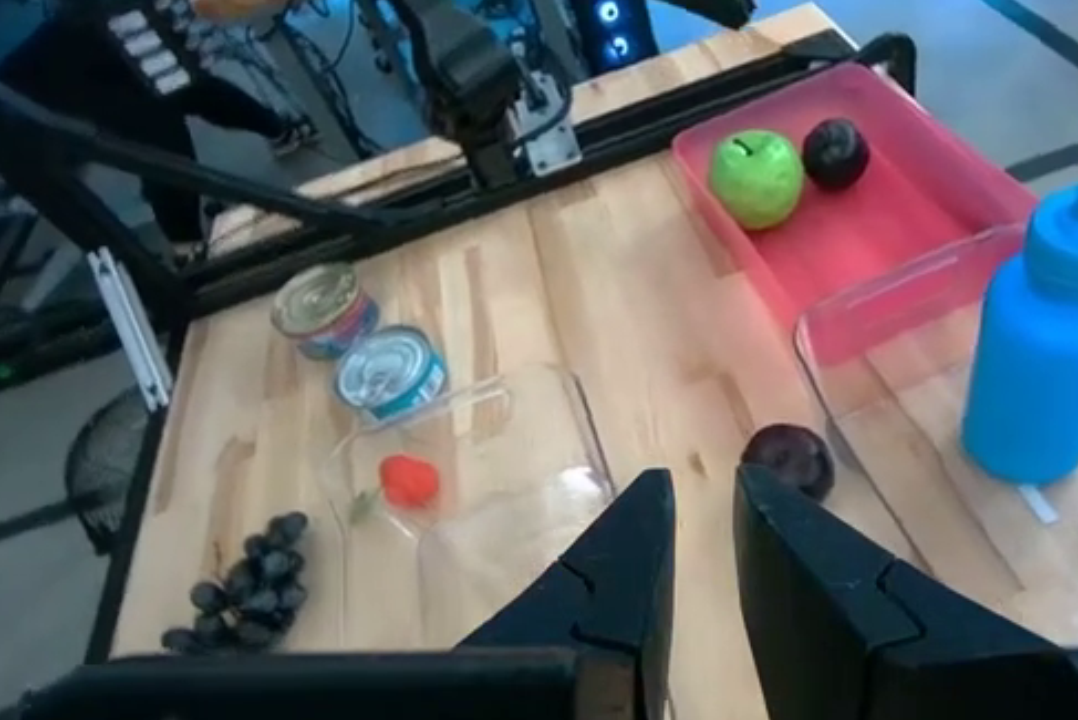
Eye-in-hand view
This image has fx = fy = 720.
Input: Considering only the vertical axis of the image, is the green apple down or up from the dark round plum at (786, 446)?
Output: up
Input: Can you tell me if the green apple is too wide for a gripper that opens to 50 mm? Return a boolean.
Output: true
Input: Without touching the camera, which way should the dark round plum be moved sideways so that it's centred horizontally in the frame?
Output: left
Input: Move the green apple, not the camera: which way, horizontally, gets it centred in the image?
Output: left
